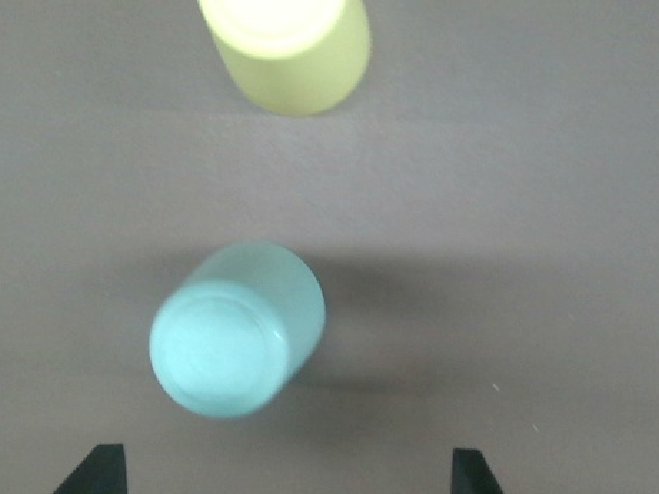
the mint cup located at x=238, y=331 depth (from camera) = 21.4 cm
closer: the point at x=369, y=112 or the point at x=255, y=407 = the point at x=255, y=407
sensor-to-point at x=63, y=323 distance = 30.4 cm
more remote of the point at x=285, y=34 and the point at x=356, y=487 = the point at x=356, y=487
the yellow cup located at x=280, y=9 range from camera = 20.3 cm
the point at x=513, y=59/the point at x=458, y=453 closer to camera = the point at x=458, y=453
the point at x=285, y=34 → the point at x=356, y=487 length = 23.7 cm
